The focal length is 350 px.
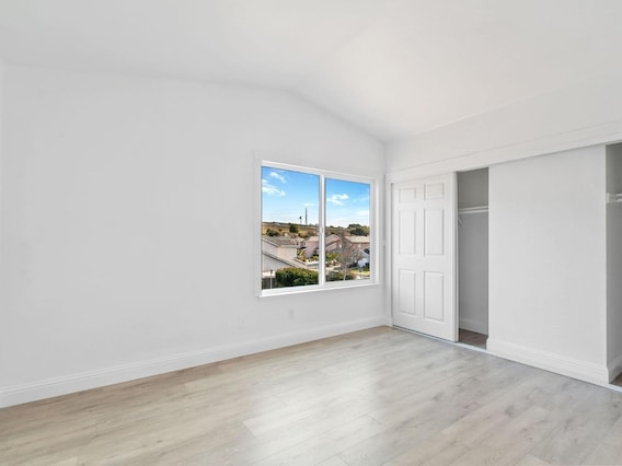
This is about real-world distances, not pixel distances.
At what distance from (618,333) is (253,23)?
4223 mm

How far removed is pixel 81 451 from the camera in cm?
214

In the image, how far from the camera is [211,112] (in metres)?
3.64

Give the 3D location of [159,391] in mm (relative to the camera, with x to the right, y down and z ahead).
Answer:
(-1269, 1331, 2963)

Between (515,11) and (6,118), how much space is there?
12.8 feet

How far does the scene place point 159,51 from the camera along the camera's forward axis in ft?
9.51

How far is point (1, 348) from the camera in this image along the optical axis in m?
2.75

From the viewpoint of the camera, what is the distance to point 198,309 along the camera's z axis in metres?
3.54

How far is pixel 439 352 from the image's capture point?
3.75 m

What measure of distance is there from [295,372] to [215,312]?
104cm

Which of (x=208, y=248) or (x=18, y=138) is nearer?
(x=18, y=138)

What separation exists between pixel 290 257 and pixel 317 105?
1.94m

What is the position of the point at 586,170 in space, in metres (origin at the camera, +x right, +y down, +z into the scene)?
(2.49, -0.57, 3.03)

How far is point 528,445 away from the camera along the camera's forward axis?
6.78 ft

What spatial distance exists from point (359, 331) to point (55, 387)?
3237 mm

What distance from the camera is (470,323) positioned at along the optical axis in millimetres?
4701

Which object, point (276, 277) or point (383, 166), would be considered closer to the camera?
point (276, 277)

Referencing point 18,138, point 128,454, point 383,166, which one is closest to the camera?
point 128,454

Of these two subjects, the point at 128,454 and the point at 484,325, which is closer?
the point at 128,454

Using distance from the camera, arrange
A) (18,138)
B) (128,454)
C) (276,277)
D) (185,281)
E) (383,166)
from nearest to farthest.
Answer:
(128,454) < (18,138) < (185,281) < (276,277) < (383,166)

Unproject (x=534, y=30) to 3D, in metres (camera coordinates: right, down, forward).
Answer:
(1.68, -1.52, 2.53)

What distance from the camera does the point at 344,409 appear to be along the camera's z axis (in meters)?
2.56

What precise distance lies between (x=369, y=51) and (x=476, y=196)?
255 centimetres
